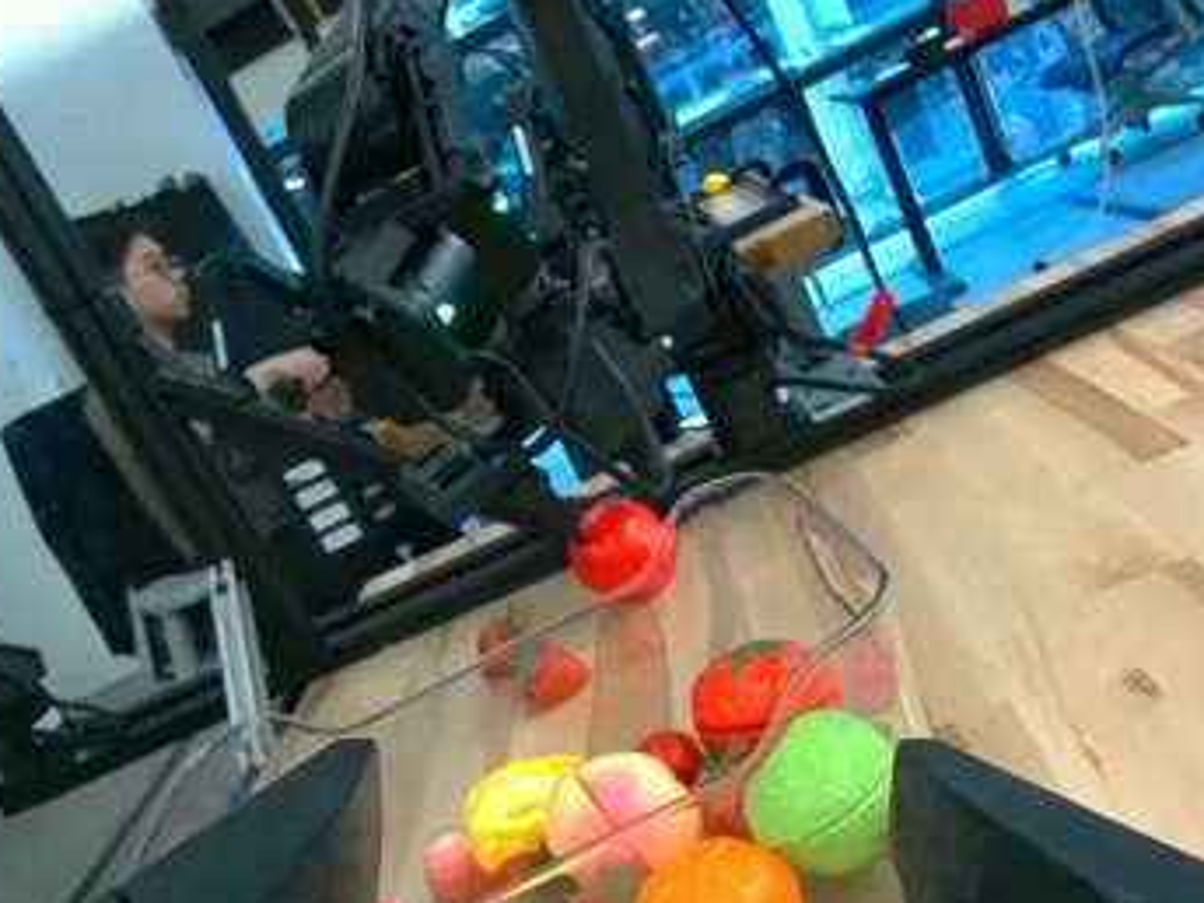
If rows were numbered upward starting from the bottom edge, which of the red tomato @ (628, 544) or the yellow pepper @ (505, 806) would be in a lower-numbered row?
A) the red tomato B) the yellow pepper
B

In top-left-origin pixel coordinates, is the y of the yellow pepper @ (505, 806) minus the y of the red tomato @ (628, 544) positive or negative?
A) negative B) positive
B

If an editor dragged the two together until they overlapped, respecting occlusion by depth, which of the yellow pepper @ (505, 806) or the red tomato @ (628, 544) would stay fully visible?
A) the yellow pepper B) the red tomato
A

